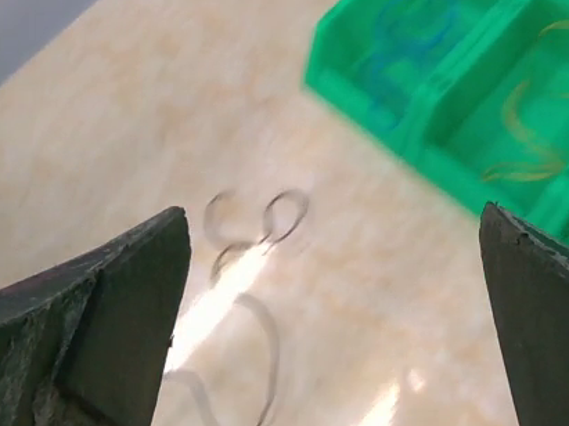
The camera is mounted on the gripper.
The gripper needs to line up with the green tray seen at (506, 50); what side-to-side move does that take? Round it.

0.13 m right

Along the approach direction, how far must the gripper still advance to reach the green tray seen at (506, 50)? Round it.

about 0.27 m

